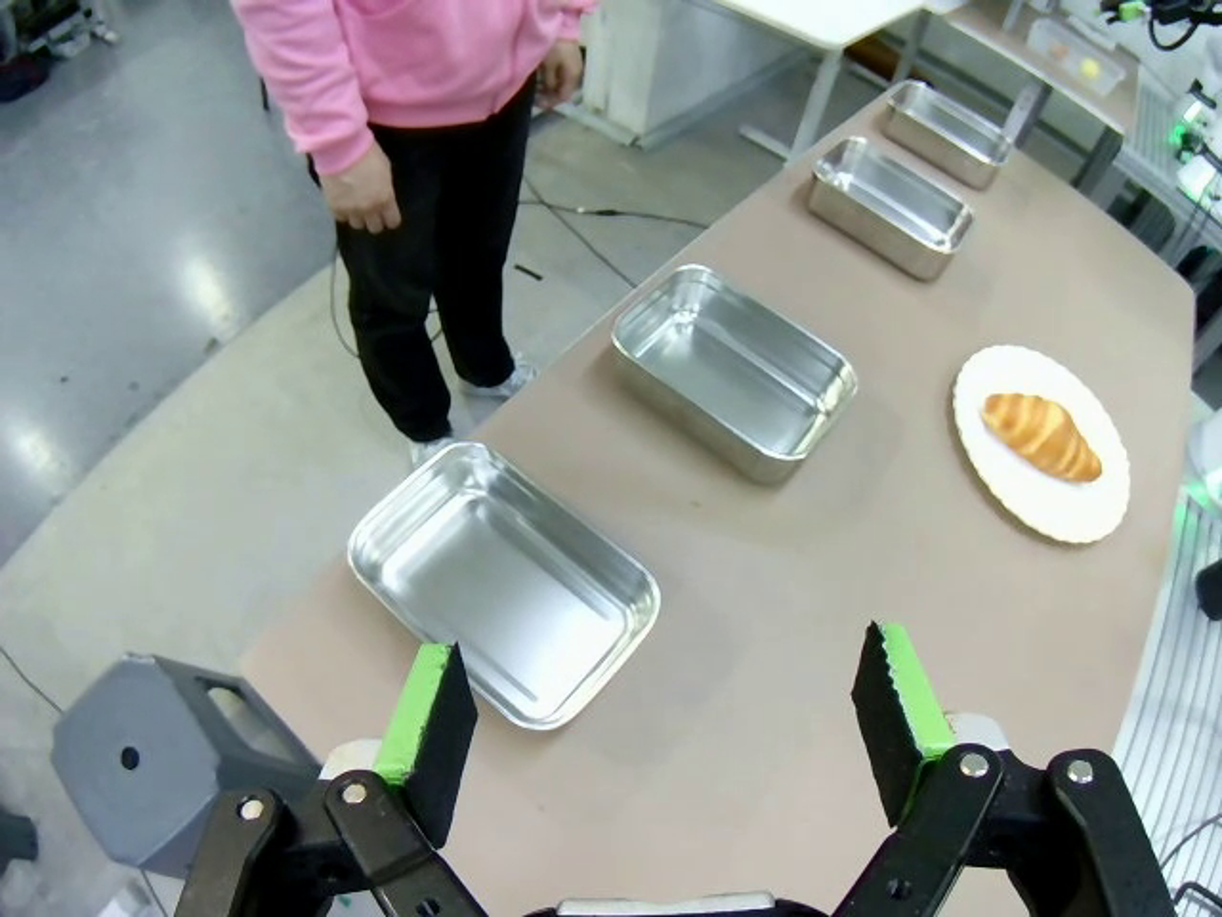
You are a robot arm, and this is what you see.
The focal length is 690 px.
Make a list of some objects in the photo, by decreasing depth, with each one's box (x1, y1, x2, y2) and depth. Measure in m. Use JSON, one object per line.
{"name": "clear plastic container", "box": [1027, 17, 1125, 96], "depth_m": 1.410}
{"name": "metal tray", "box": [882, 80, 1012, 189], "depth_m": 0.785}
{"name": "metal tray", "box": [808, 138, 974, 281], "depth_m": 0.743}
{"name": "metal tray", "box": [613, 266, 857, 483], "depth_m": 0.589}
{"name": "croissant", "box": [981, 394, 1102, 483], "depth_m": 0.556}
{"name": "white plate", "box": [953, 346, 1130, 544], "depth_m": 0.551}
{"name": "metal tray", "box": [348, 443, 661, 730], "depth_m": 0.473}

